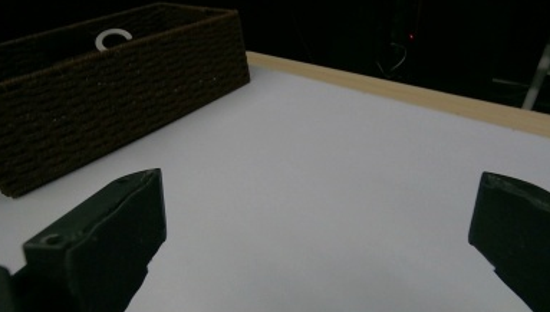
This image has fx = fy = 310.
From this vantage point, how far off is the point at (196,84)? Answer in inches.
19.0
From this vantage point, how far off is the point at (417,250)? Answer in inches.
9.6
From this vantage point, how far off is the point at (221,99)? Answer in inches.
20.4
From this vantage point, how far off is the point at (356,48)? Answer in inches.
58.4
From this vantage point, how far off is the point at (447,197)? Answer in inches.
11.1
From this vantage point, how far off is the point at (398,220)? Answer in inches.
10.6
